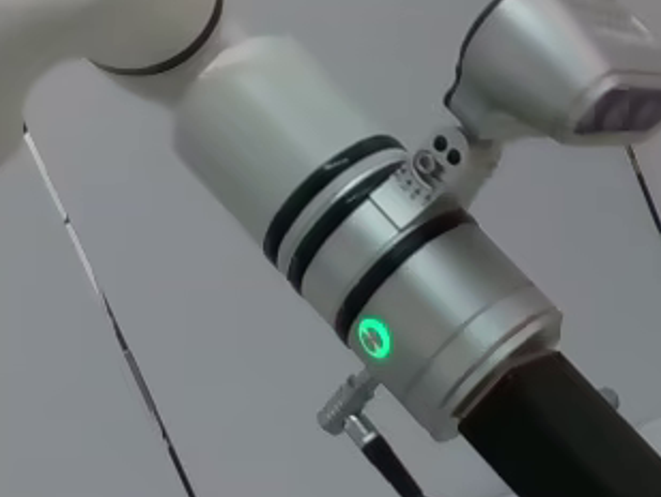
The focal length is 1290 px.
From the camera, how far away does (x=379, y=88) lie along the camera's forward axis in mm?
919

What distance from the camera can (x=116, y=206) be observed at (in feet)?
2.908

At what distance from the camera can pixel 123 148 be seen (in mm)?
886

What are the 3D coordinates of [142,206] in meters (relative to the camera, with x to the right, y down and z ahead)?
(-0.126, -0.028, 0.890)

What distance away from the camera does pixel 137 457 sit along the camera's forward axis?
2.928 feet

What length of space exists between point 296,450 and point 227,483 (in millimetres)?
52

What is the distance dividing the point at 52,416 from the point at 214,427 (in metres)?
0.108

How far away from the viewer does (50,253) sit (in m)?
0.877

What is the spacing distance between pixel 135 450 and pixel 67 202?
0.568 feet

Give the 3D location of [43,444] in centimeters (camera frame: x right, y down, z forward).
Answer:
(-19.0, 13.1, 87.8)

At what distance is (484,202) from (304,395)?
19.0cm

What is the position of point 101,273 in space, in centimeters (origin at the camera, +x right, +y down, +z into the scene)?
(-15.2, 1.7, 88.5)

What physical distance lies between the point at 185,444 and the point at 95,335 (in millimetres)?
97

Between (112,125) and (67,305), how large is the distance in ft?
0.404

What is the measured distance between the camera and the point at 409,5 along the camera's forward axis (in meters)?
0.920

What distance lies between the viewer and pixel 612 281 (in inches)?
37.81

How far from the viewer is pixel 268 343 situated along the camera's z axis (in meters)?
0.911

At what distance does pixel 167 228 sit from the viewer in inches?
35.19
